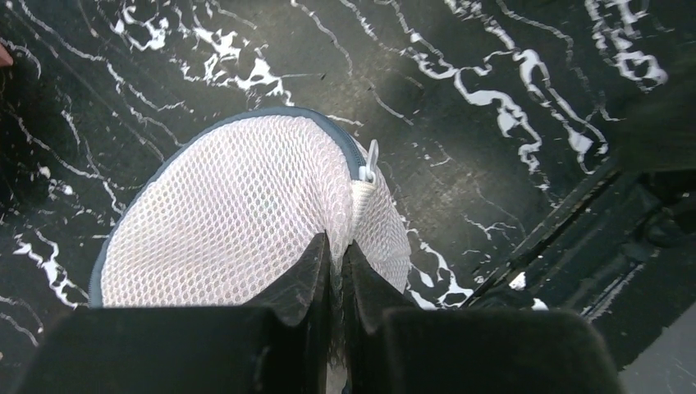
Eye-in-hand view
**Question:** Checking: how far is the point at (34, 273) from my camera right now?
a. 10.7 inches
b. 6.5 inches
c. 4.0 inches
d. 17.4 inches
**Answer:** a. 10.7 inches

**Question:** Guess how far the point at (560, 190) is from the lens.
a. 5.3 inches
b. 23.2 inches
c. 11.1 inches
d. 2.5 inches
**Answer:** c. 11.1 inches

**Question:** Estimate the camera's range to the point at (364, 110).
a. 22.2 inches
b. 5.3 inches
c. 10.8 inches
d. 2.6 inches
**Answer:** c. 10.8 inches

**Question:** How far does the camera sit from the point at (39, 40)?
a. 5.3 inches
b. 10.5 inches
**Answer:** b. 10.5 inches

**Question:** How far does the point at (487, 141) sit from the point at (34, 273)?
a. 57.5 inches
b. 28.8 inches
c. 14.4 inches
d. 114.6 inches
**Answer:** c. 14.4 inches

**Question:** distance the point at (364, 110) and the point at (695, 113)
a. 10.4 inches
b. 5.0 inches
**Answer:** a. 10.4 inches

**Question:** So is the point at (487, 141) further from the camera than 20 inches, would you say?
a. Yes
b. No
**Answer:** b. No

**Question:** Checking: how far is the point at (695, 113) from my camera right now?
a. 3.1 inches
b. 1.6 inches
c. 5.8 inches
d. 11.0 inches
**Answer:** d. 11.0 inches

